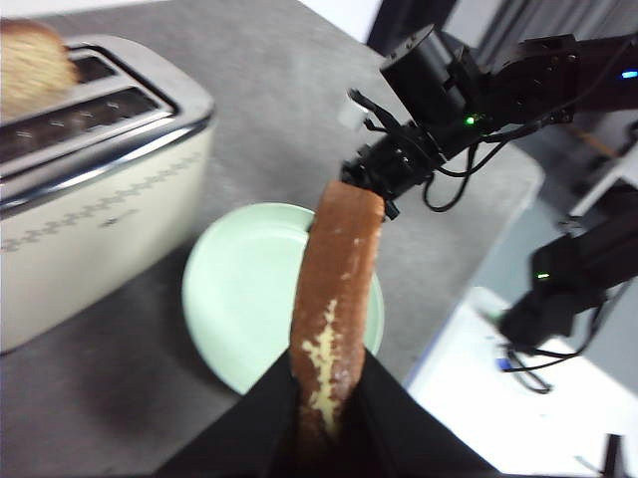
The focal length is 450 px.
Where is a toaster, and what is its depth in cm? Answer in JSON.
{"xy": [90, 198], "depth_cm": 32.6}
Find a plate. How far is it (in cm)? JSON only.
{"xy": [239, 298], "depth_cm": 46.8}
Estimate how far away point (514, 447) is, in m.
0.492
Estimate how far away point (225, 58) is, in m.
0.836
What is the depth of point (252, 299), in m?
0.474
